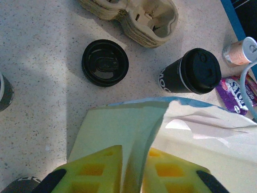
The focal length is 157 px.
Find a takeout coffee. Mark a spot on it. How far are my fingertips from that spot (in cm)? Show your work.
Where the fingertips would meet: at (130, 153), depth ≈ 9.3 cm
Takeout coffee: at (193, 74), depth ≈ 27.5 cm
Forward = object depth - fingertip depth = 27.5 - 9.3 = 18.2 cm
Right of the fingertips ≈ 11.2 cm
Down from the fingertips ≈ -7.2 cm
Straight-line distance = √(forward² + right² + down²) = √(18.2² + 11.2² + (-7.2)²) = 22.6 cm
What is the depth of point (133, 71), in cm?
36.4
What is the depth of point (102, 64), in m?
0.311
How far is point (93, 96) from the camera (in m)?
0.324
